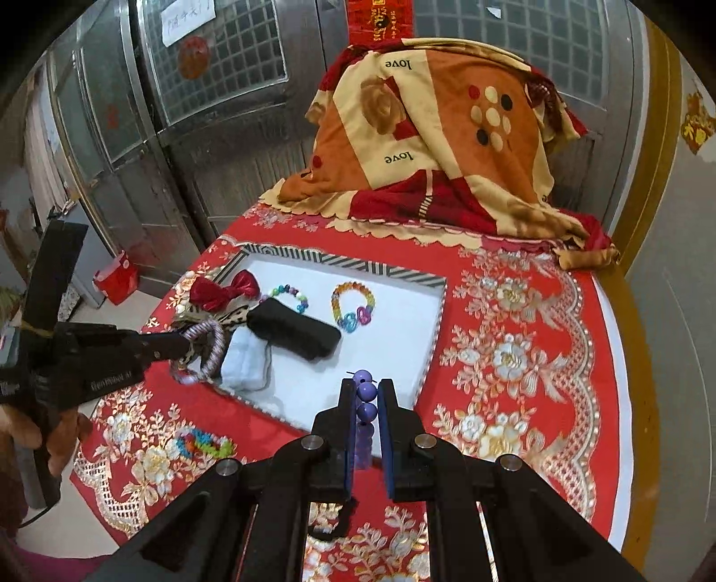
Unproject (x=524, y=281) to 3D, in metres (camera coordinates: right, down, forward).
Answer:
(0.251, -0.055, 0.367)

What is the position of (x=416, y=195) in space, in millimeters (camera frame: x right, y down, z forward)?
(108, -236, 490)

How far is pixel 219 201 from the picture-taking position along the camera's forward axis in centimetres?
100.4

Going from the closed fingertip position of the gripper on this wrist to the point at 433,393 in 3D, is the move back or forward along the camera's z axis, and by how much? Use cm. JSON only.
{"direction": "forward", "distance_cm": 15.1}

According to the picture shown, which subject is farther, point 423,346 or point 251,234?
point 251,234

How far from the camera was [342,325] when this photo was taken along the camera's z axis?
33.9 centimetres

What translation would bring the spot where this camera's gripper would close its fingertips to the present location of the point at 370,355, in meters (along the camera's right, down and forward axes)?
(0.010, 0.007, 0.185)

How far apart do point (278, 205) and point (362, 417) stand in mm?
580

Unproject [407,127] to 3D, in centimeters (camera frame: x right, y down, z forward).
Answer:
(9.3, -38.4, 45.7)

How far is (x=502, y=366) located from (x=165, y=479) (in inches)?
16.82

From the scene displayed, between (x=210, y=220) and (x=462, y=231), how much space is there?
1157 millimetres

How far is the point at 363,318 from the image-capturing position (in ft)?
1.121

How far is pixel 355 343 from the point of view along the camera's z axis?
12.84 inches

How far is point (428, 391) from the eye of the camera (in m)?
0.282

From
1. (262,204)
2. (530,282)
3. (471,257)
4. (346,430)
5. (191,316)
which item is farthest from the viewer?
(262,204)

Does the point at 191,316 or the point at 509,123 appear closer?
the point at 191,316

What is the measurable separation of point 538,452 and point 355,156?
59.5 centimetres

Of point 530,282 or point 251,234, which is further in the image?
point 251,234

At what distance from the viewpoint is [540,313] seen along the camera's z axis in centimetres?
32.8

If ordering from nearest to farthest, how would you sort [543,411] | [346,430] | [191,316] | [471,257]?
[346,430] → [543,411] → [191,316] → [471,257]

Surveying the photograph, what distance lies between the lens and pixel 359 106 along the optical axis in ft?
1.494

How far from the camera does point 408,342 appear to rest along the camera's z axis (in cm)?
32.0

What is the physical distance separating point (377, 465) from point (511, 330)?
0.763ft

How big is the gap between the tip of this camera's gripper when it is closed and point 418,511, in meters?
0.168

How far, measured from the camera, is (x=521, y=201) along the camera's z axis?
1.363 feet

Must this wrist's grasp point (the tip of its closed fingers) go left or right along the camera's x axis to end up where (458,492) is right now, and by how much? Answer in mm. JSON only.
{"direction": "right", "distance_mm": 23}

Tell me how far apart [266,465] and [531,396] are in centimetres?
29.3
